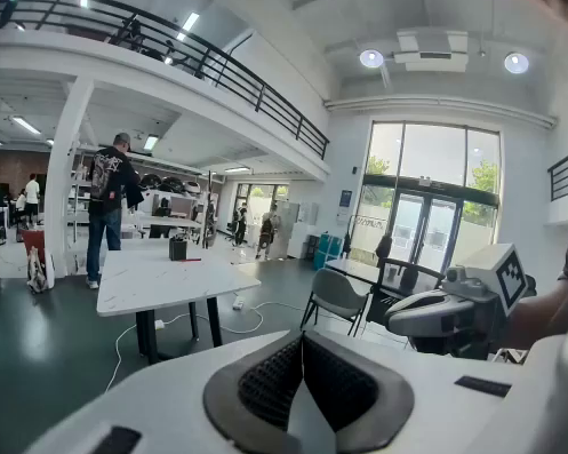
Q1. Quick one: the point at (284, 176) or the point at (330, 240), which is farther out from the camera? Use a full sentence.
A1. Looking at the point at (330, 240) and the point at (284, 176), the one further back is the point at (284, 176).

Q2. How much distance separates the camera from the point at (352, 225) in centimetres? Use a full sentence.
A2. The z-distance from the camera to the point at (352, 225) is 456 cm.

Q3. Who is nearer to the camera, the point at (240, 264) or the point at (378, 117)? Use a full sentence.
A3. Comparing how far the point at (240, 264) and the point at (378, 117) are from the camera, the nearer is the point at (240, 264).

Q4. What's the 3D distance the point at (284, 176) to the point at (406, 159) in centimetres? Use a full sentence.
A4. Between the point at (284, 176) and the point at (406, 159), the distance is 382 cm.

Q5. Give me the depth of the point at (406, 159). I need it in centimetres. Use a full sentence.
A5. From where the picture was taken, the point at (406, 159) is about 389 cm away.

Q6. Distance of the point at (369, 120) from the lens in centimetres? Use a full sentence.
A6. The picture puts the point at (369, 120) at a depth of 441 cm.

